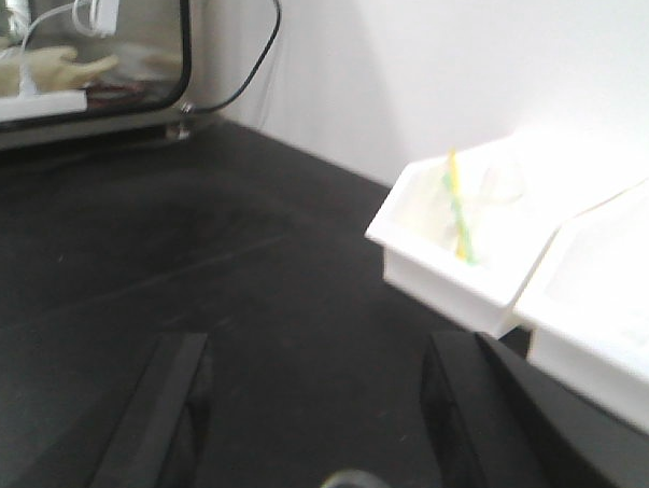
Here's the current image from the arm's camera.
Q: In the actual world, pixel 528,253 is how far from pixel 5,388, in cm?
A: I'd say 41.7 cm.
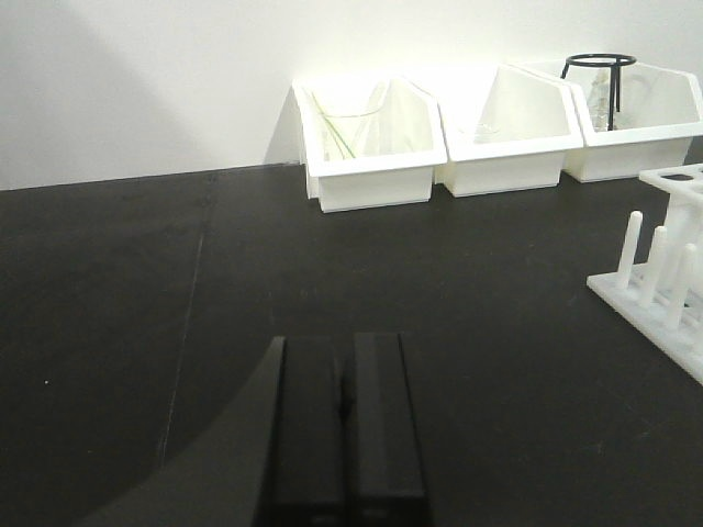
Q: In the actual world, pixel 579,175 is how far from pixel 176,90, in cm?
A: I'd say 53.9 cm.
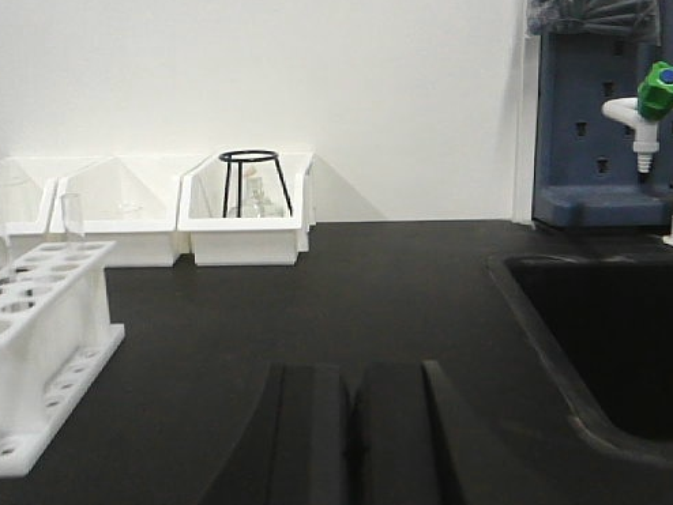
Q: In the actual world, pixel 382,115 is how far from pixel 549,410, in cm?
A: I'd say 61.2 cm.
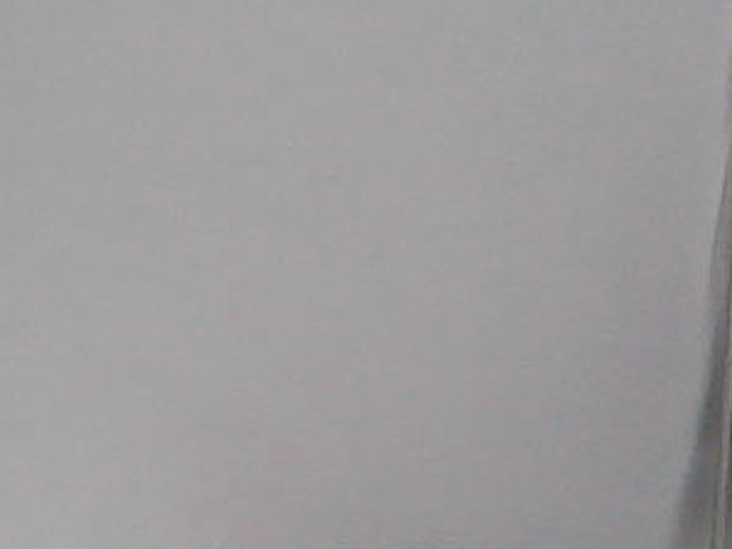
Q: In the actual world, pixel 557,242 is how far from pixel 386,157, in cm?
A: I'd say 11.9 cm.
